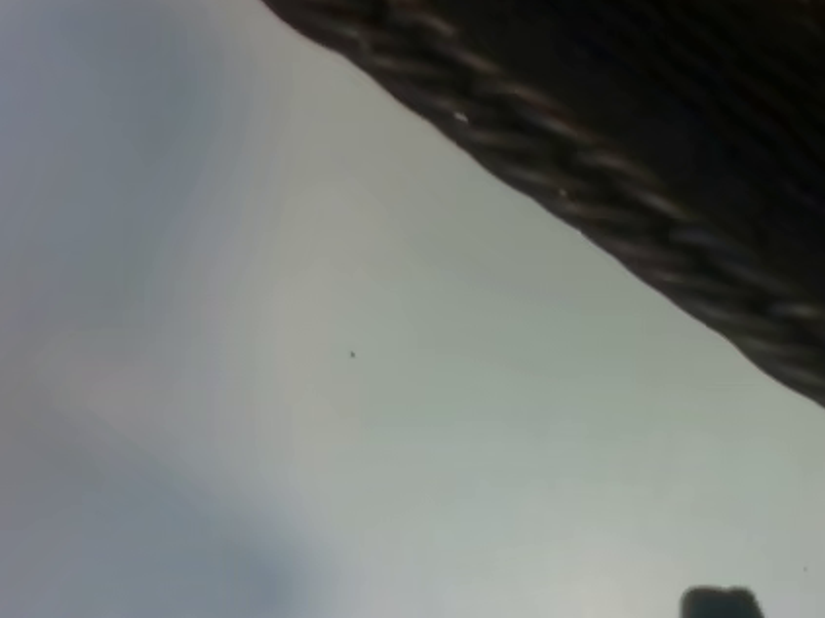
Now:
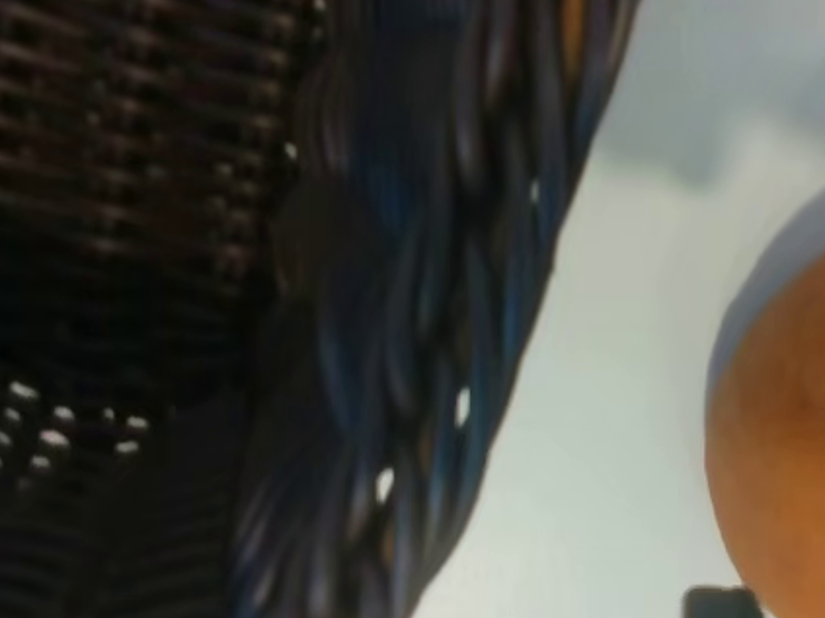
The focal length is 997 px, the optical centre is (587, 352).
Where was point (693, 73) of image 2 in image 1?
out of view
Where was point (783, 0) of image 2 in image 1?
out of view
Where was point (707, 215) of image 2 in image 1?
out of view
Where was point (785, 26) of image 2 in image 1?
out of view
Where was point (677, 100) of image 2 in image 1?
out of view
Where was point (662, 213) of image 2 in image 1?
out of view
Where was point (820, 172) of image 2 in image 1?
out of view
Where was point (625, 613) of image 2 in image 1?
out of view
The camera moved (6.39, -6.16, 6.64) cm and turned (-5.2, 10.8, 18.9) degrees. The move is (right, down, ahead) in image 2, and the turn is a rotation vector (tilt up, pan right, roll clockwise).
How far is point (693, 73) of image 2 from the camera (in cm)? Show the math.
Match in image 1: out of view, so can't triangulate
Depth by eye ≈ 17.2 cm
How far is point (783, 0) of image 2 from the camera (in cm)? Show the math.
Match in image 1: out of view, so can't triangulate
Depth by eye ≈ 17.0 cm
